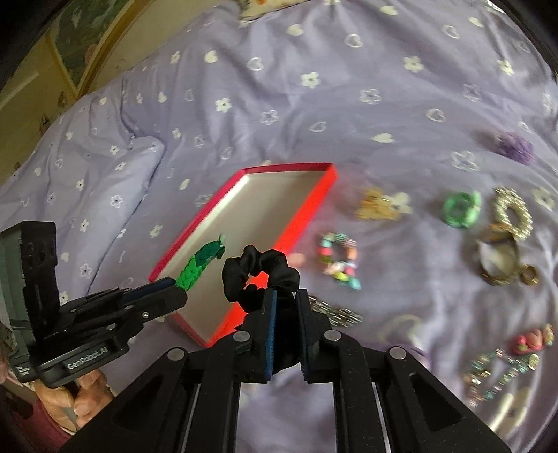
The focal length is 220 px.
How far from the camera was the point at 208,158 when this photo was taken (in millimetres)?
535

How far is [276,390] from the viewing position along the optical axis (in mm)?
149

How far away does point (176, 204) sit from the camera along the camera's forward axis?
0.479 metres

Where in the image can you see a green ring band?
(461, 209)

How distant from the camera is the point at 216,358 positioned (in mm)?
66

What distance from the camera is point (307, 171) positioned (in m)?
0.334

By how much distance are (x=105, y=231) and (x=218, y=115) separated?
494 mm

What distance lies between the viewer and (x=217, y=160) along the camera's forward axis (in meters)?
0.513

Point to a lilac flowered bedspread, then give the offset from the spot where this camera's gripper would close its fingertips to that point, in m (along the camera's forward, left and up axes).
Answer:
(279, 86), offset (0.283, 0.011, 0.394)

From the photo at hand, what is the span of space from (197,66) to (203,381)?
2.188ft

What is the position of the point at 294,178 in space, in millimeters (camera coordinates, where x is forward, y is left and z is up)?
(344, -18, 99)

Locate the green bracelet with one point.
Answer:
[201,267]

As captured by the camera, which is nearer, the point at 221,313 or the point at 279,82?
the point at 221,313

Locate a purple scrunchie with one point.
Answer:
(515, 146)

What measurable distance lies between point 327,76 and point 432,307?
0.487 metres

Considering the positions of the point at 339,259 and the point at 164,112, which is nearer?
the point at 339,259

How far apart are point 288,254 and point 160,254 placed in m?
0.286

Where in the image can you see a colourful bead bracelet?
[338,262]

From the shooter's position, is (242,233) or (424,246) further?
(242,233)

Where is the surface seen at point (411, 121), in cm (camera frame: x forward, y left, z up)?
(30.0, -23.4, 21.7)

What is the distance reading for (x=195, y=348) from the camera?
19.7 cm

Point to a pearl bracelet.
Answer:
[512, 212]

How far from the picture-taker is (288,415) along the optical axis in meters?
0.125
